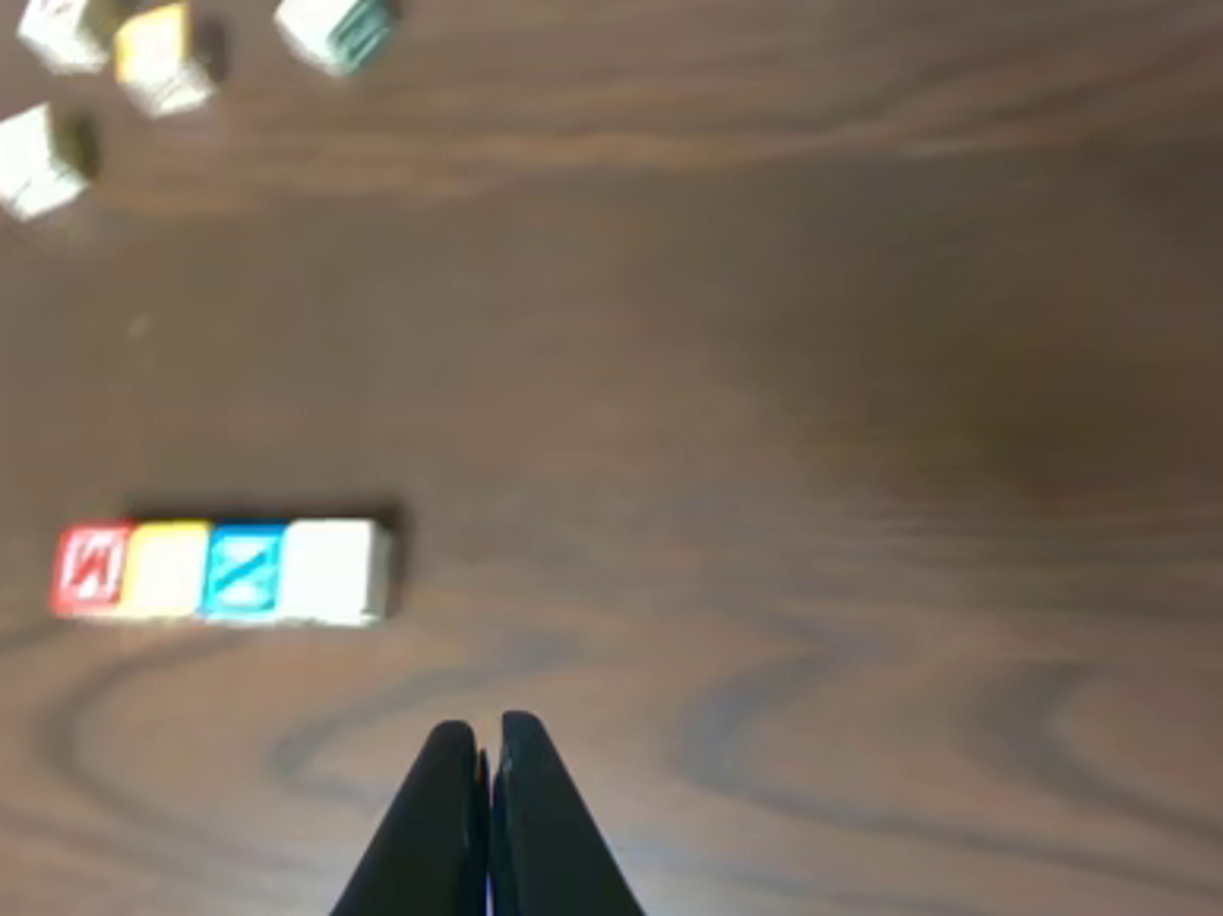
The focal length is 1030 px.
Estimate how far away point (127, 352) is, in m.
0.43
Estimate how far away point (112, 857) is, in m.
0.37
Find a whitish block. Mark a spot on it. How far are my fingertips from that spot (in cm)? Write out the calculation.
Where the fingertips would meet: at (465, 801), depth ~ 9.5 cm
Whitish block: at (39, 143), depth ~ 44.6 cm
Ahead = object depth - fingertip depth = 44.6 - 9.5 = 35.1 cm
Right of the fingertips ~ -18.7 cm
Down from the fingertips ~ -15.8 cm
Total distance = sqrt(ahead**2 + right**2 + down**2) = sqrt(35.1**2 + (-18.7)**2 + (-15.8)**2) = 42.8 cm
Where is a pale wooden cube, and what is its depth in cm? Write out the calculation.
Pixel: (165, 71)
Edge pixels: (117, 76), (198, 51)
Size in pixels = sqrt((198 - 117)**2 + (76 - 51)**2) = 85 px
True size ~ 3.7 cm
Depth = focal length * true size / size in pixels = 1030 * 3.7 / 85 = 44.8 cm
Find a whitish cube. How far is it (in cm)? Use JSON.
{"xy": [333, 17], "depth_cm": 42.4}
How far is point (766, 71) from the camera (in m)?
0.40
